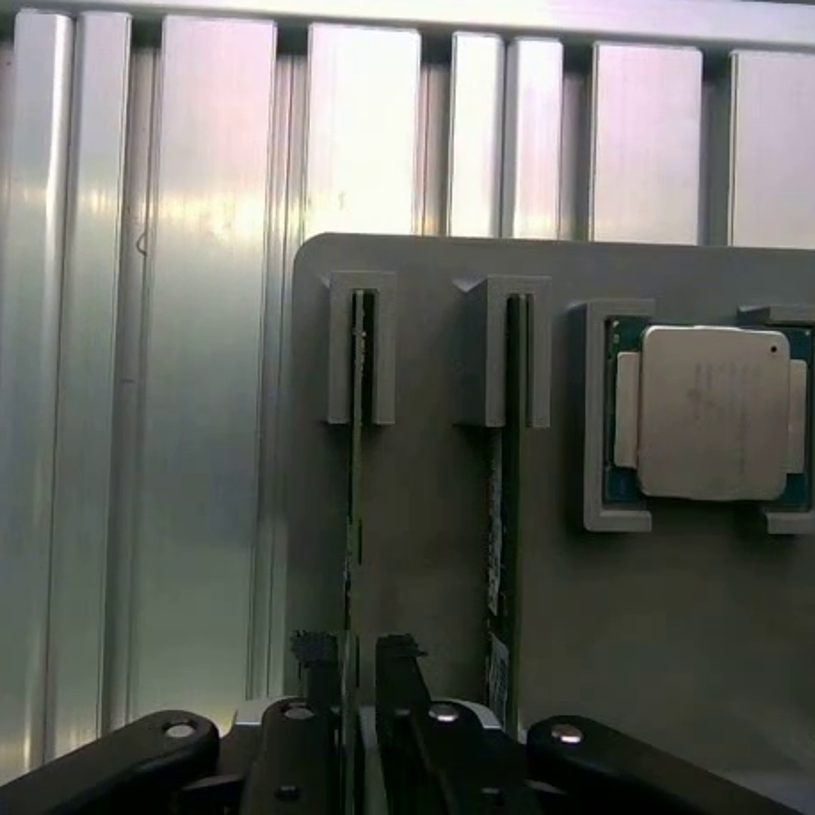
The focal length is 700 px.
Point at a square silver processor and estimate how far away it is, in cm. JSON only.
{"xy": [712, 440], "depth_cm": 17.2}
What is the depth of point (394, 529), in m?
0.181
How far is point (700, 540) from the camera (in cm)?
18.4
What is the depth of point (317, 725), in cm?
10.5
